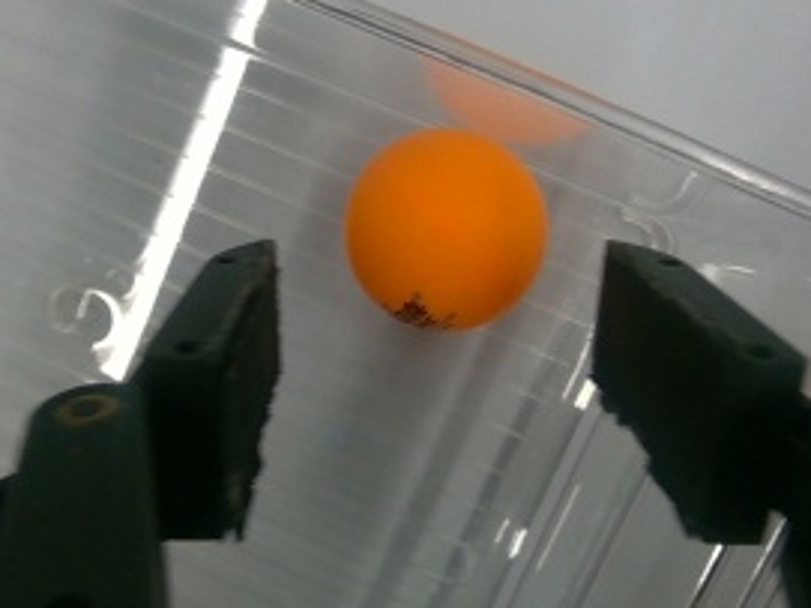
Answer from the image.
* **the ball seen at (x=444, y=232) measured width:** 0.040 meters
